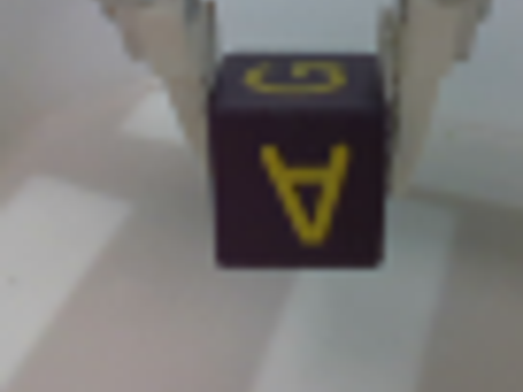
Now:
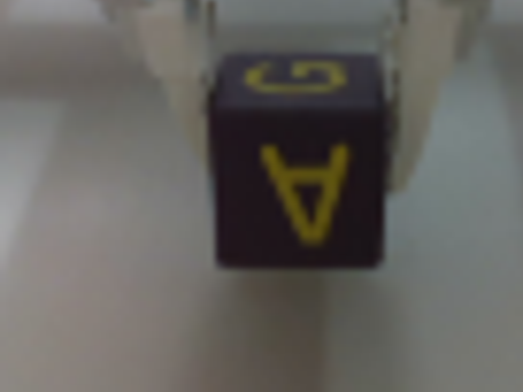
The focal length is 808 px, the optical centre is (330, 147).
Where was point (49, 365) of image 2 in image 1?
out of view
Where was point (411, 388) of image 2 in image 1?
out of view
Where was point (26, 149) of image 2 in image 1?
[94, 237]
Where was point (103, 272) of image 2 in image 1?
[109, 341]
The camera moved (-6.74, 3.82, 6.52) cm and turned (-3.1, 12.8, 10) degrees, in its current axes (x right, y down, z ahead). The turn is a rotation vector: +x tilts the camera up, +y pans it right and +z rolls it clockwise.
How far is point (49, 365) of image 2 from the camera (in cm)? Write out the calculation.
Same point in image 1: out of view, so can't triangulate
Depth ≈ 16.7 cm
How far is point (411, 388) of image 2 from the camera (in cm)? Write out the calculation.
Same point in image 1: out of view, so can't triangulate
Depth ≈ 16.2 cm
